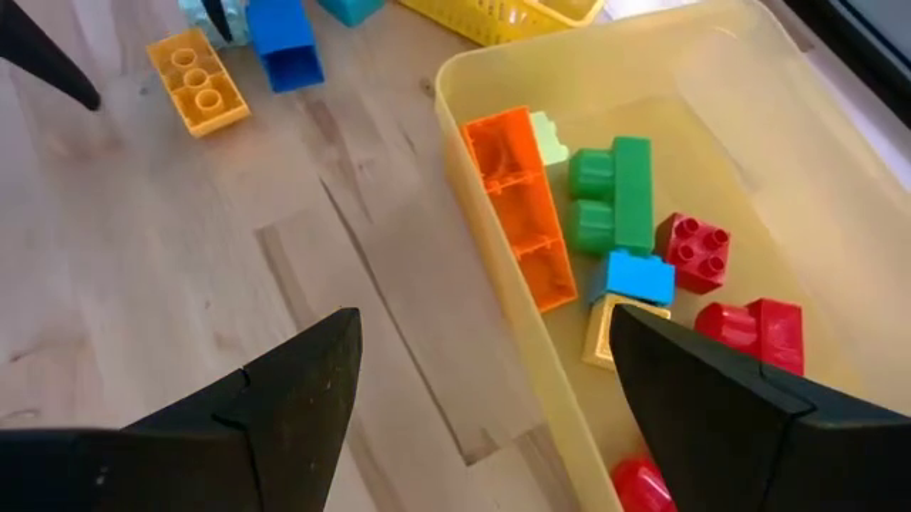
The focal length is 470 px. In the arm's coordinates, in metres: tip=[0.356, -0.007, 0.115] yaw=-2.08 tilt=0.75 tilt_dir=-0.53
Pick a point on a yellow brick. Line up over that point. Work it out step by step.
Yellow brick: at (201, 87)
Where the gripper would land: (470, 390)
Error right in the picture ≈ -0.145 m
Error up in the picture ≈ 0.153 m
Picture right, in the arm's axes = (cos(yaw), sin(yaw)) = (cos(-2.08), sin(-2.08)) = (-0.487, -0.873)
Picture up, in the arm's axes = (-sin(yaw), cos(yaw)) = (0.873, -0.487)
Move = error right · picture right + error up · picture up = -0.145 · (-0.487, -0.873) + 0.153 · (0.873, -0.487) = (0.204, 0.052) m
Target = tip + move = (0.356, -0.007) + (0.204, 0.052) = (0.560, 0.045) m
Length of the move = √(0.204² + 0.052²) = 0.211 m
Lined up before moving (within 0.02 m)? 0.211 ≥ 0.02, so no
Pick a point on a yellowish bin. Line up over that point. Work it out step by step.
Yellowish bin: at (691, 77)
Where the gripper would land: (470, 390)
Error right in the picture ≈ 0.140 m
Error up in the picture ≈ 0.187 m
Picture right, in the arm's axes = (cos(yaw), sin(yaw)) = (cos(-2.08), sin(-2.08)) = (-0.487, -0.873)
Picture up, in the arm's axes = (-sin(yaw), cos(yaw)) = (0.873, -0.487)
Move = error right · picture right + error up · picture up = 0.140 · (-0.487, -0.873) + 0.187 · (0.873, -0.487) = (0.095, -0.213) m
Target = tip + move = (0.356, -0.007) + (0.095, -0.213) = (0.451, -0.220) m
Length of the move = √(0.095² + (-0.213)²) = 0.233 m
Lined up before moving (within 0.02 m)? 0.233 ≥ 0.02, so no
